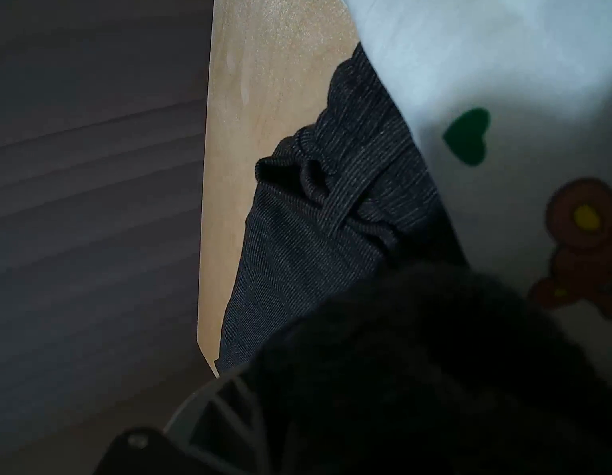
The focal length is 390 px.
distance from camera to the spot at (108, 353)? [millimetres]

1464 mm or so.

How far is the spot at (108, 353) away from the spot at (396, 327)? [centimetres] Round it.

I'd say 166 cm.

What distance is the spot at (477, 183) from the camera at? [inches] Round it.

The depth is 3 in.

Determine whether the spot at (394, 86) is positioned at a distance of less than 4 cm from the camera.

Nope.

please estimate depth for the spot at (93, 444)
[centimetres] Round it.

That's 182 cm.

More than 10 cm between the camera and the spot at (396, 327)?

Nope.

